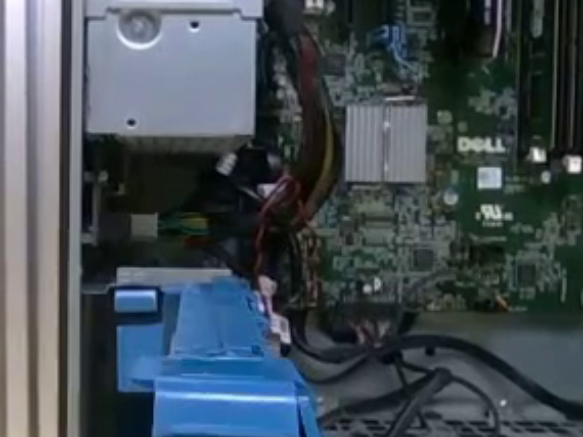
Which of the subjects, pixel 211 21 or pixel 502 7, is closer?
pixel 211 21

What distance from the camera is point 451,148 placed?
0.46m

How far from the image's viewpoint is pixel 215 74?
0.30m

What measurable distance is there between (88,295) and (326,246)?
0.580 ft

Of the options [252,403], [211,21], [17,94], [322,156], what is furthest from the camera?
[17,94]

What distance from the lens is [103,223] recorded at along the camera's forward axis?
32.3 centimetres

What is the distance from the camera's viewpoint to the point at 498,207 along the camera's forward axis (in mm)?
470

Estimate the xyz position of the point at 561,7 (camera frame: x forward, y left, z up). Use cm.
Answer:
(46.0, -14.0, 11.2)

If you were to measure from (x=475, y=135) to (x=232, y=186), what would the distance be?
14.0cm

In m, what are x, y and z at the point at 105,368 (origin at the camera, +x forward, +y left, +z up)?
(0.312, 0.073, -0.059)

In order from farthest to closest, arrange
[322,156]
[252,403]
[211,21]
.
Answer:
[322,156] → [211,21] → [252,403]

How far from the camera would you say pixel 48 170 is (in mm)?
449

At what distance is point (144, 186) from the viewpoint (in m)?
0.42

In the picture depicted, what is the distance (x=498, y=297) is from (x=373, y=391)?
8.5cm

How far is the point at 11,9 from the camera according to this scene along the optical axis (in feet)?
1.46

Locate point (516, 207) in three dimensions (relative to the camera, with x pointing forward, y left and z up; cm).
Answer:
(47.2, -12.1, 0.6)

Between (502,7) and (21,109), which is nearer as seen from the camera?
(502,7)

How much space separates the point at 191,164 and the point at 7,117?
0.377 ft

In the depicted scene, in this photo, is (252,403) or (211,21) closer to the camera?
(252,403)

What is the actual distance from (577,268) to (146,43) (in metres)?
0.29

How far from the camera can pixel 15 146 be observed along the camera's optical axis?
445 mm

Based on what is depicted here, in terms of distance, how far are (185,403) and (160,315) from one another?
205 millimetres

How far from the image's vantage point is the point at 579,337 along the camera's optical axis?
49.1 cm
